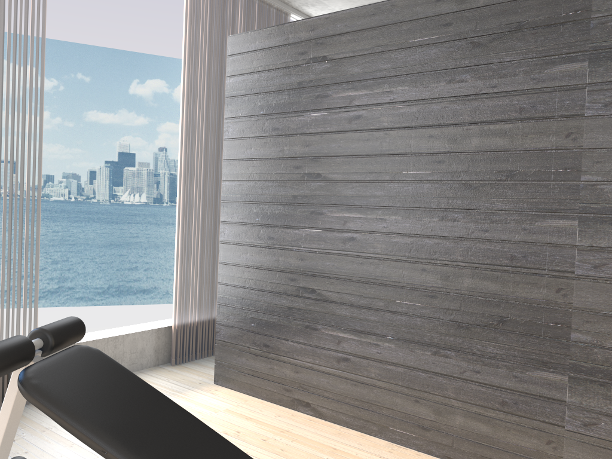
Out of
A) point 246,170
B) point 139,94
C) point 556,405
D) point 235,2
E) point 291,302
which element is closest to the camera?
point 556,405

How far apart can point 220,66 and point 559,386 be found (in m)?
2.96

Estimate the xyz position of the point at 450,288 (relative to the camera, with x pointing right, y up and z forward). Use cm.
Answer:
(65, -27, 239)

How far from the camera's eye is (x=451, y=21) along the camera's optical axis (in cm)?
239

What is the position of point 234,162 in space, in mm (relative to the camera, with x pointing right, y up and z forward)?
(-430, 405, 3190)

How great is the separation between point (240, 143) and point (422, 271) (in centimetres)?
136

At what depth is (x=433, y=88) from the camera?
244 centimetres

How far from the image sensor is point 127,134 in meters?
30.6

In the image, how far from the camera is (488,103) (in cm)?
229

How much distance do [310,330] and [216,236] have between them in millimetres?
1318

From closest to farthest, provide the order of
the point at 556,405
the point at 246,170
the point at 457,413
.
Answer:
the point at 556,405 → the point at 457,413 → the point at 246,170

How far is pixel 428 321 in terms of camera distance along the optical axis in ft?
8.05

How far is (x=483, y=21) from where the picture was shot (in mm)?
2300

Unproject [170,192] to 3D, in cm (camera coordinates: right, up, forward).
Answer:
(-810, 224, 3172)

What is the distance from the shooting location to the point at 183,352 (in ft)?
12.1

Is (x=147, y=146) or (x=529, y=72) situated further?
(x=147, y=146)

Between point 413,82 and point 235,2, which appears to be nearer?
point 413,82

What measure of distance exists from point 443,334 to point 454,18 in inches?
56.2

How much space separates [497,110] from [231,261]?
1729 millimetres

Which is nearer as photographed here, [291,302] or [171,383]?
[291,302]

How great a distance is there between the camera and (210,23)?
12.2 ft

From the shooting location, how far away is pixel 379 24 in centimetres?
260

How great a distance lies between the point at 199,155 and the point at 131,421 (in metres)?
2.61
